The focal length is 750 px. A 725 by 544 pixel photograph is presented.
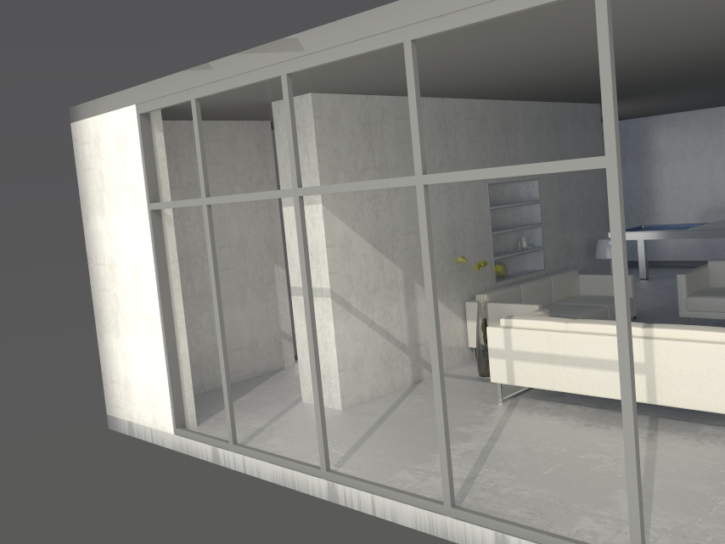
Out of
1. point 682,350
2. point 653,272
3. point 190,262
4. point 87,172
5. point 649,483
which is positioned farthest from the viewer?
point 653,272

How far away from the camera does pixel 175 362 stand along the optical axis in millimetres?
5783

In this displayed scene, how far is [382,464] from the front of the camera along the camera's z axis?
4.75 m

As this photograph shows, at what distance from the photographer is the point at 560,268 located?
329 inches

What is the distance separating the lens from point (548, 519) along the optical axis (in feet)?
12.4

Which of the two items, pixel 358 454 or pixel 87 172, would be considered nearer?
pixel 358 454

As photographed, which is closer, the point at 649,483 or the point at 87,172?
the point at 649,483

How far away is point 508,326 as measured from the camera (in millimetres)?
5718

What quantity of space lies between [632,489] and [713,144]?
9859 millimetres

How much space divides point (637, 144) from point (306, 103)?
8.32m

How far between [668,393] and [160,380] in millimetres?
3675

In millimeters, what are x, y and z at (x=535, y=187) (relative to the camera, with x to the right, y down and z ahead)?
(1864, -907, 8066)

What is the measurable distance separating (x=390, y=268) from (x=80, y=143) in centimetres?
278

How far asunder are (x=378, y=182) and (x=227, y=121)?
12.0ft

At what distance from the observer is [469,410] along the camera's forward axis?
224 inches

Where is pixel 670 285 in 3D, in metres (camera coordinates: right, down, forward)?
(4.33, 0.19, 10.52)

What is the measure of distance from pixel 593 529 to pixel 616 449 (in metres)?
1.10

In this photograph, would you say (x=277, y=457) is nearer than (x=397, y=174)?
Yes

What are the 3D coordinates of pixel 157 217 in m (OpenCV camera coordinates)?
(-1.53, -0.41, 5.66)

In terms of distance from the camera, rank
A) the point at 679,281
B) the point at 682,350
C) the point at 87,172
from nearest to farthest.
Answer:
the point at 682,350, the point at 87,172, the point at 679,281

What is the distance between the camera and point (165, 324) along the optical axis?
5.71 meters

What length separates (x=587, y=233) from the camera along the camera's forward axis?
28.8ft

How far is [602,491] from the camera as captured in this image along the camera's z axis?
4035mm
